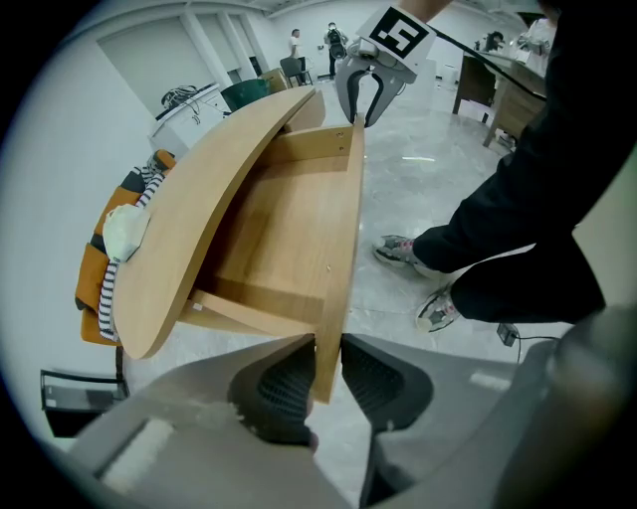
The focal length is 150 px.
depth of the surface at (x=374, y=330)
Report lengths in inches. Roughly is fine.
18
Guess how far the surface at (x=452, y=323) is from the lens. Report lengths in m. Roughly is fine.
0.41
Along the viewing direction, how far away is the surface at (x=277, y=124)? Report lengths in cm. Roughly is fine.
23
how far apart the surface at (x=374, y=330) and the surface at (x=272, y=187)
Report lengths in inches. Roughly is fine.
20
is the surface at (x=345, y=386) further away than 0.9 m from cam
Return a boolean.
False
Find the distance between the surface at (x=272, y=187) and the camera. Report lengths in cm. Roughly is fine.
25
